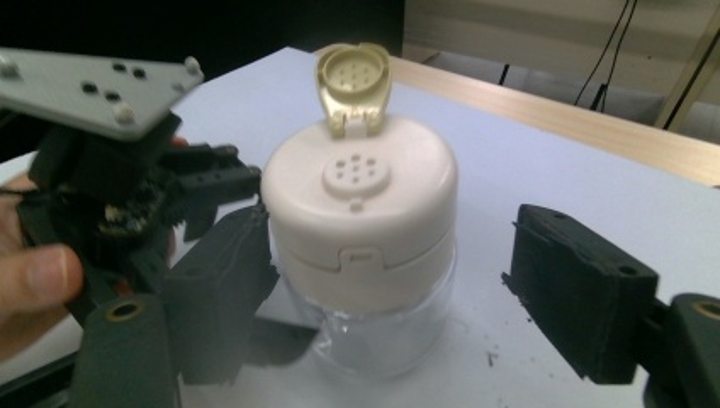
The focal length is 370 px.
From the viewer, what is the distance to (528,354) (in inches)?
7.73

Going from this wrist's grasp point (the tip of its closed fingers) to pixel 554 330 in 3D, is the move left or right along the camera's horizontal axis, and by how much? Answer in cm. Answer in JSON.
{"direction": "right", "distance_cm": 3.5}

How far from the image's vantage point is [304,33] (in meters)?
0.961

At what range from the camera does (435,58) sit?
6.559 ft

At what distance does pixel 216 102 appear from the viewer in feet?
1.466

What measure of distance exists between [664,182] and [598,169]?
0.045 metres

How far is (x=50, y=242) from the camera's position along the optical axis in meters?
0.134

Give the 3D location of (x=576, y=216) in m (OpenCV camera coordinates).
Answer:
(0.156, 0.009, 0.264)

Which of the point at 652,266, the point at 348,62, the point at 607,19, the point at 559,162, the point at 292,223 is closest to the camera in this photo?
the point at 292,223

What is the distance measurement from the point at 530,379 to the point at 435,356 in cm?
4.8

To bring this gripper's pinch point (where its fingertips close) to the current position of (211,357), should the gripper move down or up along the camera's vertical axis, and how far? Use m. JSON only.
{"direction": "down", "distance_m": 0.023}

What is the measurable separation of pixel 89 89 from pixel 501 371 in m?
0.219

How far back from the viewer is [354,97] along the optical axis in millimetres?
160

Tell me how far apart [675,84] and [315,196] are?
1455 millimetres

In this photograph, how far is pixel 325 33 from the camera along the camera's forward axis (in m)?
1.008

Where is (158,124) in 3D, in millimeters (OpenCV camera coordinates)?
(-79, -31, 144)

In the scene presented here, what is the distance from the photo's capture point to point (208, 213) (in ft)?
0.686

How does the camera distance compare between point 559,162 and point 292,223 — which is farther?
point 559,162

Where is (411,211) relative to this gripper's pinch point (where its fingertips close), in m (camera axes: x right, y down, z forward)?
(0.009, -0.004, 0.012)

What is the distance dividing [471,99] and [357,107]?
327 mm

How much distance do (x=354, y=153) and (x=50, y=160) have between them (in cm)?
11.0

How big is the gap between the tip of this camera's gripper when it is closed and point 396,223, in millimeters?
11

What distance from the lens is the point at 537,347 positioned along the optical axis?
0.651 feet

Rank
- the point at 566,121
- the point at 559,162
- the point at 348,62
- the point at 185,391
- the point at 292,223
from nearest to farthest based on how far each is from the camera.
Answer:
the point at 292,223, the point at 348,62, the point at 185,391, the point at 559,162, the point at 566,121

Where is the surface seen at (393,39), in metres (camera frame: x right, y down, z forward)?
(0.114, -0.554, 1.248)

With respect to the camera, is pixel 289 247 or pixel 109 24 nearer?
pixel 289 247

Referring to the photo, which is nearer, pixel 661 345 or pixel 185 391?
pixel 661 345
